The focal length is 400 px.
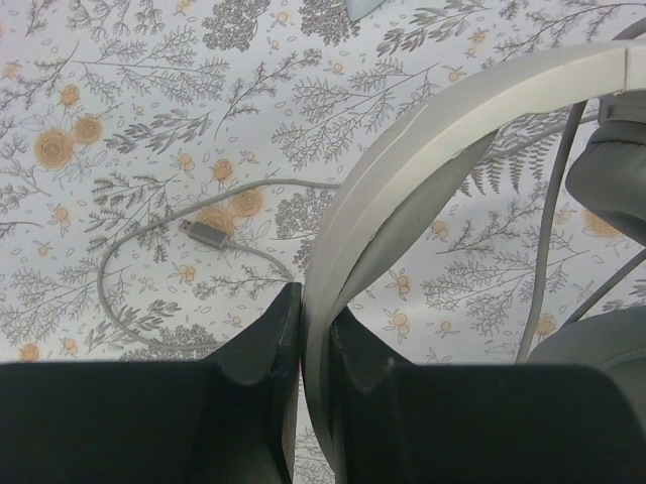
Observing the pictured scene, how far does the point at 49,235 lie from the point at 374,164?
0.408m

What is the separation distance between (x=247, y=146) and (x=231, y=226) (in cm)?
7.8

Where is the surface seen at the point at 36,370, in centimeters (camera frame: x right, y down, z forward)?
(-2.4, 1.1, 3.3)

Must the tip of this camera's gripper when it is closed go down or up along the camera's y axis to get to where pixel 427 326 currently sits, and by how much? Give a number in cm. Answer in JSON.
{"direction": "down", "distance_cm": 5.8}

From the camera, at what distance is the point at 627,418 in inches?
1.21

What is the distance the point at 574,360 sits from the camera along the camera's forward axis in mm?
169

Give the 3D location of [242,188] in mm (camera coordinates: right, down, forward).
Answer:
(-70, -55, 381)

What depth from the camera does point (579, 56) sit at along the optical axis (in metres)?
0.088

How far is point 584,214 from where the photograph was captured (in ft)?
1.180

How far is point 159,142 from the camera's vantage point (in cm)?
38.6

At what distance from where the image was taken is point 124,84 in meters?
0.387

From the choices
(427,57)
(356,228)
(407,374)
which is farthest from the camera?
(427,57)

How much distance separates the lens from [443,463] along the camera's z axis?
1.13 inches

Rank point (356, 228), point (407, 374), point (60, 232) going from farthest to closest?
point (60, 232) → point (356, 228) → point (407, 374)

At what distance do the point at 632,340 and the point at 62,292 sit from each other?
1.489 feet

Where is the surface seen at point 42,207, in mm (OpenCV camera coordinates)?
(-276, -39, 396)

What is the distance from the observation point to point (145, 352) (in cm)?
39.3

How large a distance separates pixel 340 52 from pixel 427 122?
31.1cm

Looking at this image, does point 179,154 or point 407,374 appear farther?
point 179,154

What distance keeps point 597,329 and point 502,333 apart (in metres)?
0.202

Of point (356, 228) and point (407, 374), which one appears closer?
point (407, 374)

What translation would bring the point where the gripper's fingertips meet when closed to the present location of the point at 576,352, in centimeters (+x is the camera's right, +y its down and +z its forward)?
(11.6, 2.9, 2.2)

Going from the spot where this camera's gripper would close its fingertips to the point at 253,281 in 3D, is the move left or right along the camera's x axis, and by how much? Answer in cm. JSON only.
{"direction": "left", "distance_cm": 5.8}

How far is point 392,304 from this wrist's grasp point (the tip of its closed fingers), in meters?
0.240

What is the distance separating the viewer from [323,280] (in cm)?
10.5

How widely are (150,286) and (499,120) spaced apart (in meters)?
0.370
